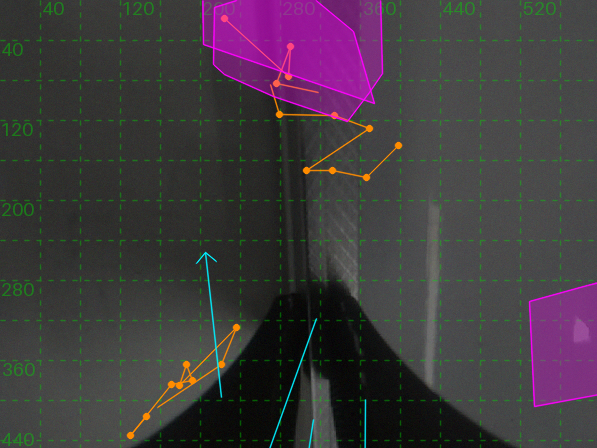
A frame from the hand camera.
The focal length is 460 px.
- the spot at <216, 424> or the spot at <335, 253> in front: the spot at <216, 424>
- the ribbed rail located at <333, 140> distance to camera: 11.5 centimetres
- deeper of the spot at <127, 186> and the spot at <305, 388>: the spot at <305, 388>
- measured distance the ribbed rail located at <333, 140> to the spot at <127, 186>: 5.1 centimetres
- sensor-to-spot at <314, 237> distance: 12.0 centimetres
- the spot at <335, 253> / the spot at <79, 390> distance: 7.6 centimetres
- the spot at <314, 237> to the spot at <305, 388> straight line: 4.9 centimetres
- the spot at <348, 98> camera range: 11.3 centimetres
